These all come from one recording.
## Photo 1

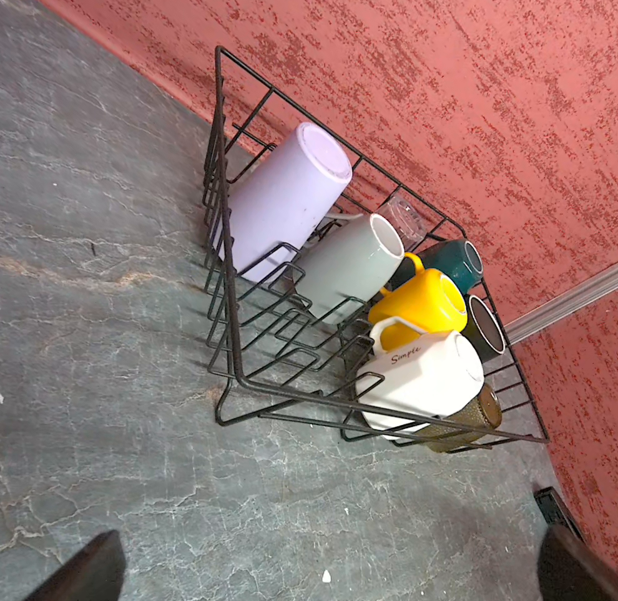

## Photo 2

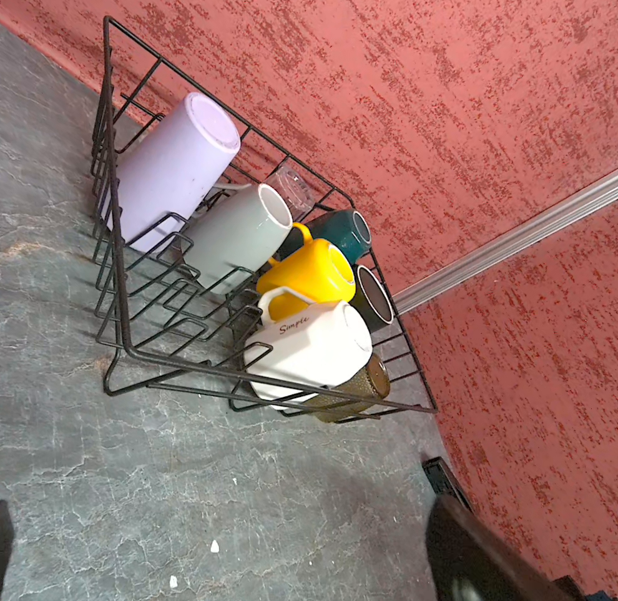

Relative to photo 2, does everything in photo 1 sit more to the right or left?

right

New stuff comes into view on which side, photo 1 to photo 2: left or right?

right

